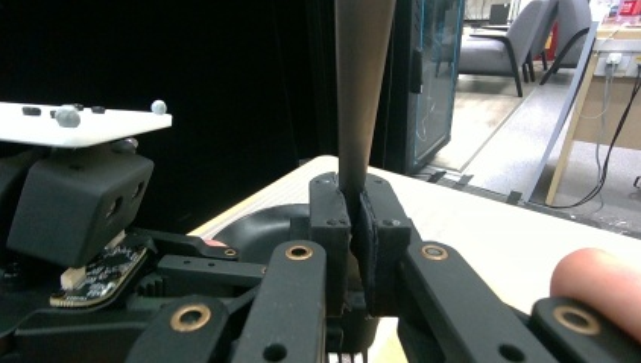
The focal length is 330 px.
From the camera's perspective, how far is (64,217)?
103 millimetres

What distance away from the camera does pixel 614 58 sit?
1155 mm

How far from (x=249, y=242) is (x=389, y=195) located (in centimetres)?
36.9

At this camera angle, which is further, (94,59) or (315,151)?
(315,151)

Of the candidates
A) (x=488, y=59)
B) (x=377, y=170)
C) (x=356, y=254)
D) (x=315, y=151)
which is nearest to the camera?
(x=356, y=254)

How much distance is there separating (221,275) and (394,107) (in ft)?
4.640

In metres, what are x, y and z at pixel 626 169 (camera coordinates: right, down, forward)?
(1.587, -0.063, 1.704)

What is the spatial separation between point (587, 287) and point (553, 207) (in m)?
1.754

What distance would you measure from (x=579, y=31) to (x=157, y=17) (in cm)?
345.3

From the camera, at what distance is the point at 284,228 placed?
453 millimetres

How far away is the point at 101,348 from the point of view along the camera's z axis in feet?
0.315

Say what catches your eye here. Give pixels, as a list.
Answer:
- utensil (360, 90)

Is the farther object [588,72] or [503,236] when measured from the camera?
[588,72]

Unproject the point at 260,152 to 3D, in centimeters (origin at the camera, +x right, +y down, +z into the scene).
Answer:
(-26.3, -12.6, 144.8)

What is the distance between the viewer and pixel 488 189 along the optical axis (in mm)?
1695

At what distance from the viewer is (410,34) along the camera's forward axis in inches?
51.22

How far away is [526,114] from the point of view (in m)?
2.535

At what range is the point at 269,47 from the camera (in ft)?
4.351
